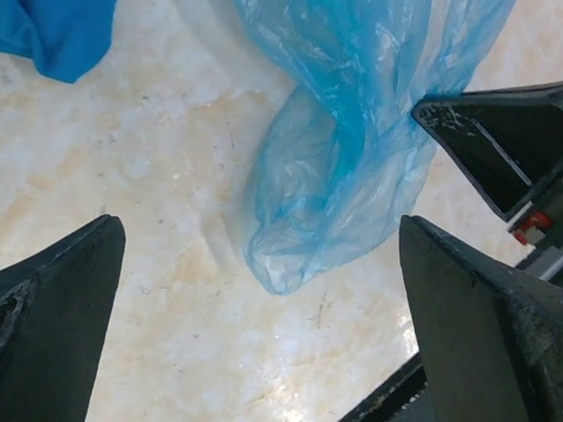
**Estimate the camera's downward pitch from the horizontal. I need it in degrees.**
54

